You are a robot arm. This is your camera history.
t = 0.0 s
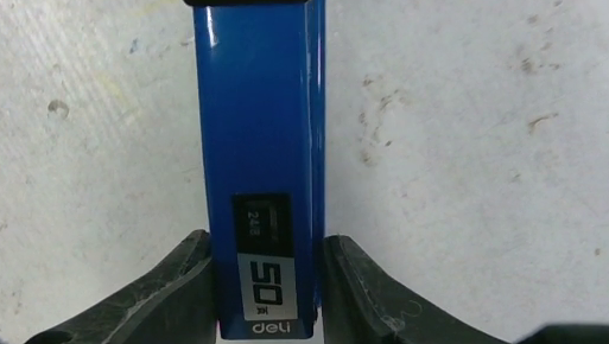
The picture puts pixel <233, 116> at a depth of 106 millimeters.
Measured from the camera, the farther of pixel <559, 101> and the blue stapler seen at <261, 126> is pixel <559, 101>.
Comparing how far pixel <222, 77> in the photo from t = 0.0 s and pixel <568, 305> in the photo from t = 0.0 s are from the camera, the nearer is pixel <222, 77> in the photo from t = 0.0 s.
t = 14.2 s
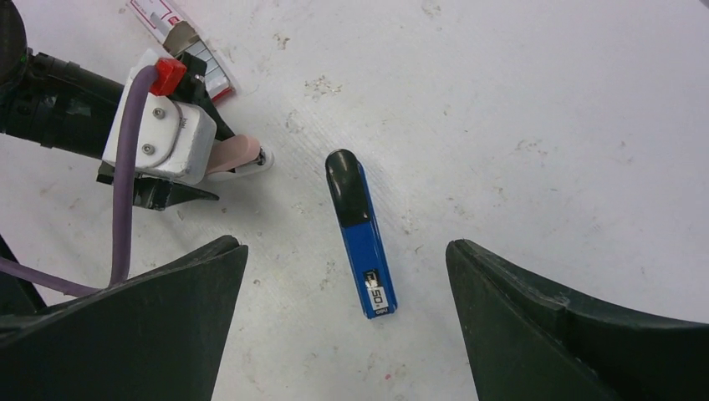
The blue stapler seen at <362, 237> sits 300 millimeters from the camera.
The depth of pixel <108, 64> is 391 millimeters.
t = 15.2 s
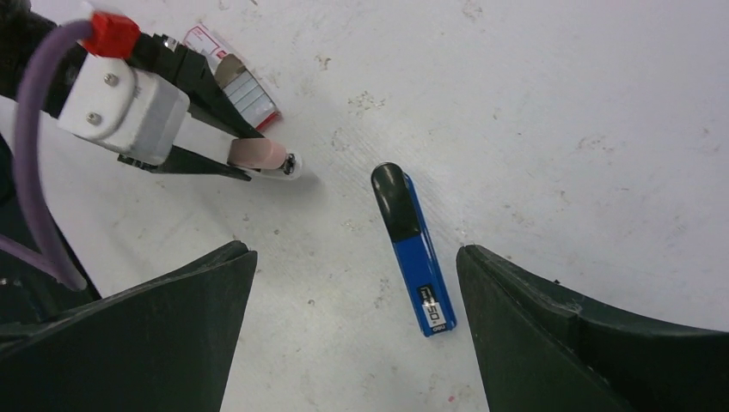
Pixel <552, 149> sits 338 millimeters from the camera.
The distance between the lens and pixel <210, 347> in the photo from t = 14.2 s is 110 millimeters.
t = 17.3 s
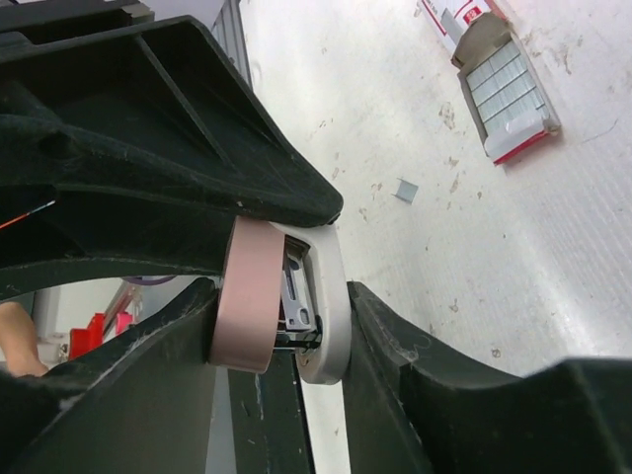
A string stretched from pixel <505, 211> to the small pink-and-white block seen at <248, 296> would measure 196 millimeters.
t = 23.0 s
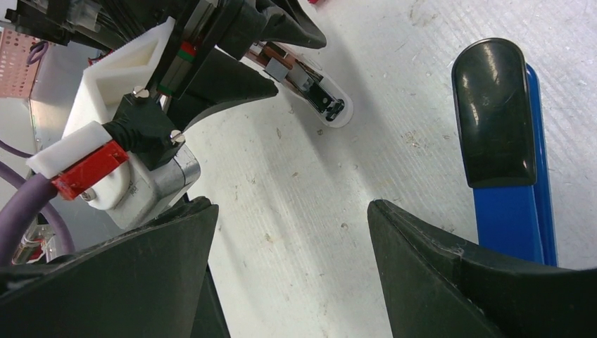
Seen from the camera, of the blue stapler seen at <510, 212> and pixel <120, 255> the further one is the blue stapler seen at <510, 212>.
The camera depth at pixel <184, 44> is 134 millimeters.
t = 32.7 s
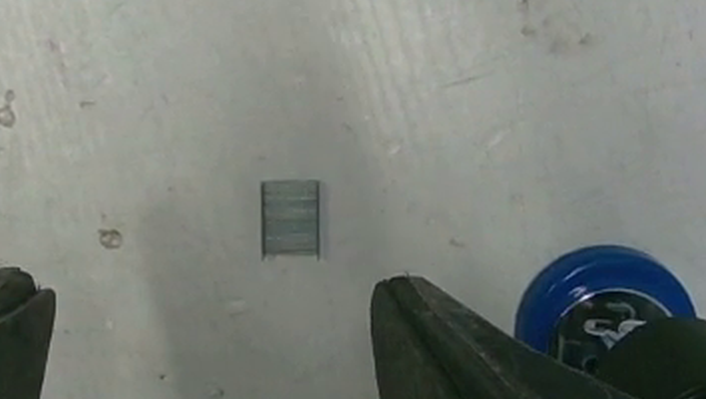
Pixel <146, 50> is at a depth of 187 millimeters.
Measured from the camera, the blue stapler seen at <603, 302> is 190 millimeters away.
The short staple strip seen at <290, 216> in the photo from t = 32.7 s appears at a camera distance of 195 millimeters.
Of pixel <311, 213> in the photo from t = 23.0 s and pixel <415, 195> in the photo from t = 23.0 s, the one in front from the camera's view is pixel <415, 195> in the photo from t = 23.0 s.
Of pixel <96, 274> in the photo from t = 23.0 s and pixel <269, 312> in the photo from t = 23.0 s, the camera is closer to pixel <96, 274> in the photo from t = 23.0 s.
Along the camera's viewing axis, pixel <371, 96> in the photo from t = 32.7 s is 192 millimeters out.
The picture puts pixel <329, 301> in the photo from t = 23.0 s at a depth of 240 millimeters.
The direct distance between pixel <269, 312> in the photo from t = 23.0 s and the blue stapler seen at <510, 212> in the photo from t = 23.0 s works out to 219 millimeters.
